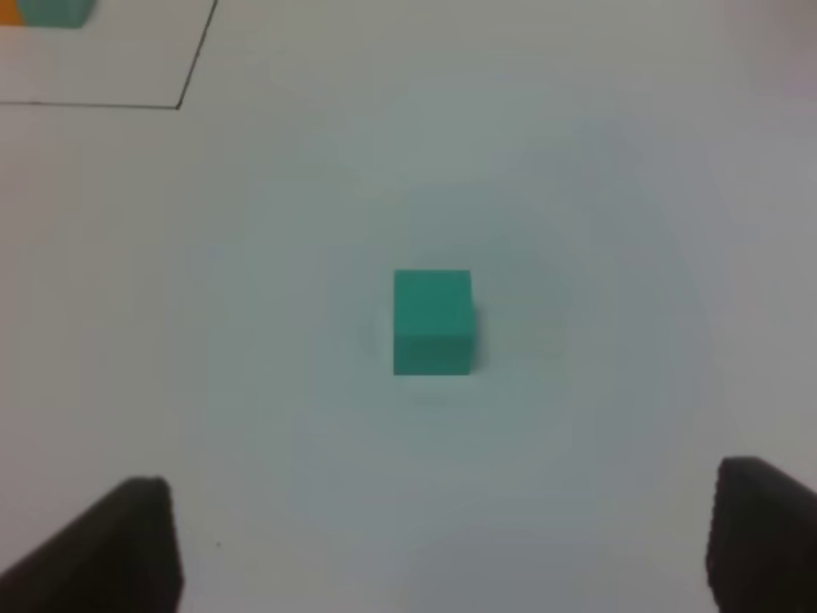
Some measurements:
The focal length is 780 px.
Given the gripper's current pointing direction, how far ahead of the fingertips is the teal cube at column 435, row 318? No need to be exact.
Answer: ~25 cm
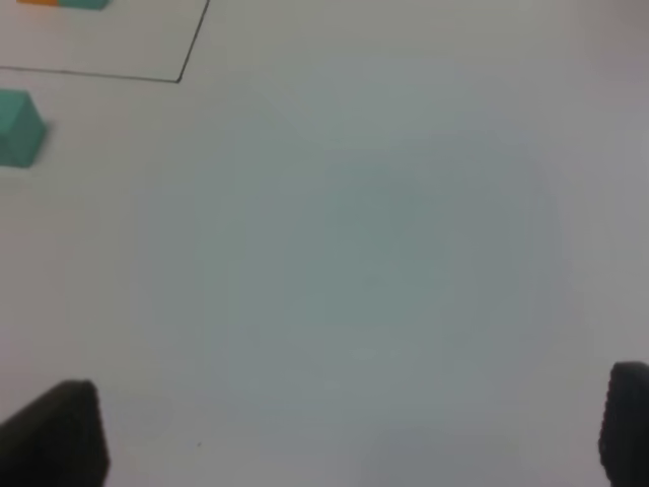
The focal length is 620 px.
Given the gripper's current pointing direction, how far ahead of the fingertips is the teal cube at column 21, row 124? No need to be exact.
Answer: ~36 cm
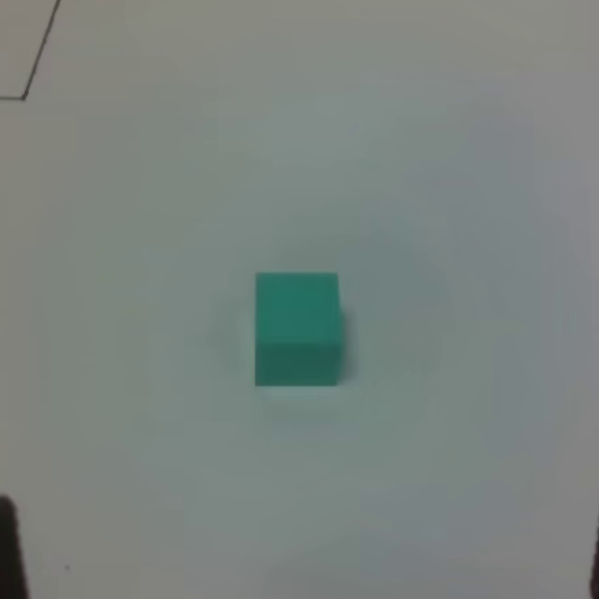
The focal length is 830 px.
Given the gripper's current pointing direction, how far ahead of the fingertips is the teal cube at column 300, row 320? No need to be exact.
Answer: ~26 cm
